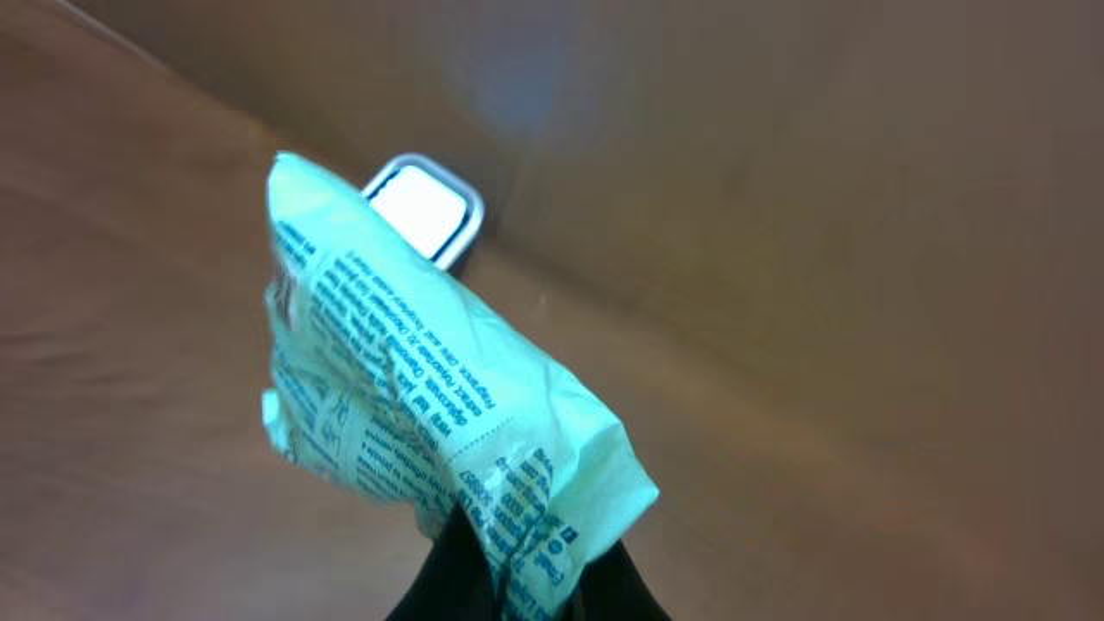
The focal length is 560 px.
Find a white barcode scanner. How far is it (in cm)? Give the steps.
Location: (423, 199)
Edge pixels: (386, 164), (470, 243)
Apparent size = √((470 − 386)² + (243 − 164)²) = 115 px
Real size ≈ 9.2 cm
Depth = focal length × real size / apparent size = 560 × 9.2 / 115 = 44.8 cm
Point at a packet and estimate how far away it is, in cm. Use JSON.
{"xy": [423, 407], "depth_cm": 8.1}
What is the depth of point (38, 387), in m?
0.355
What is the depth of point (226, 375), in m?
0.396
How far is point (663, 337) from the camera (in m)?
0.531
